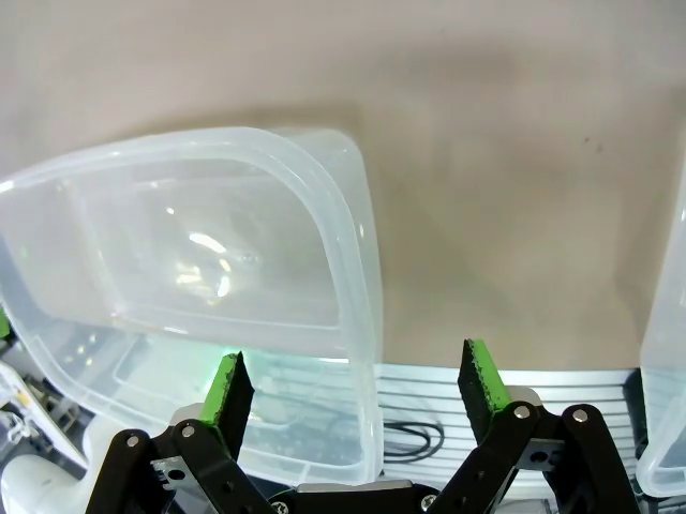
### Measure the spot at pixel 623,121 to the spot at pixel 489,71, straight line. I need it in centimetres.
7.2 cm

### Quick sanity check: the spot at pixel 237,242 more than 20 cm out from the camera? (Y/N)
Y

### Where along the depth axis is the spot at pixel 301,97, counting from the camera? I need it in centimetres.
19.1 cm

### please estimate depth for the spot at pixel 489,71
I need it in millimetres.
157 mm

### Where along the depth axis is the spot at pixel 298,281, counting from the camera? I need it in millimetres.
255 mm

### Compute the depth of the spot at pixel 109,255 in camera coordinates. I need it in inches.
12.1 in

